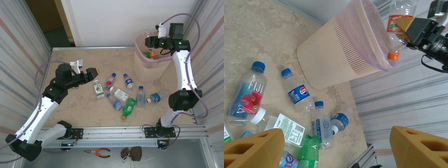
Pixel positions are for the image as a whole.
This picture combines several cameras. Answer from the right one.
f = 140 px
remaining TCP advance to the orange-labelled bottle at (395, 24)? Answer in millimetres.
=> 310
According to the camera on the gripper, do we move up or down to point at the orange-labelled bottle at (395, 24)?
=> up
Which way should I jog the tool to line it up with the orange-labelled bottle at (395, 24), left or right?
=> right
